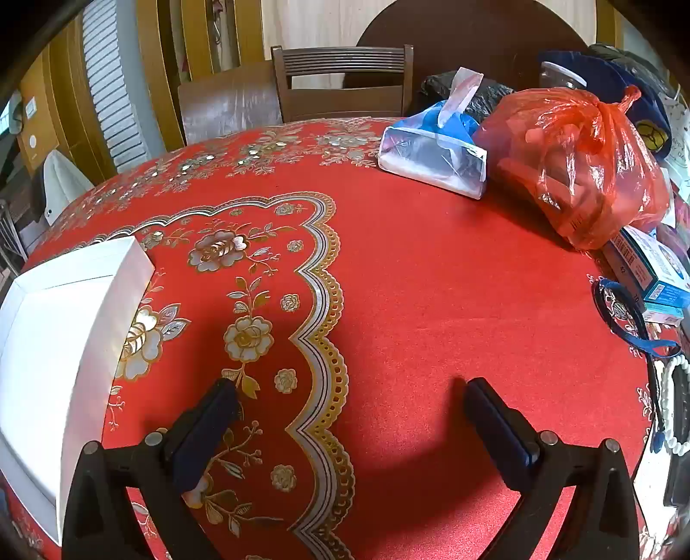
- From the camera, how far is point <486, 132> (centimeters)?
- About 17.3 cm.
- How far from the camera would you say point <399, 385> is (centimeters)?
- That's 11.4 cm.
- How far does the camera sit from point <217, 284> (centimeters)?
- I'd say 15.1 cm.
- Tell me the distance between the camera and point <550, 185>. (in centimeters)
- Somewhere near 14.2 cm.
- Which one is deeper in the image, point <170, 342> or point <365, 444>?
- Point <170, 342> is deeper.
- Point <498, 503> — depth (centimeters)?
- The depth is 7.8 cm.
- Quick check: how far is point <550, 185> from point <217, 284> (centimeters)?
- It's about 24.7 cm.
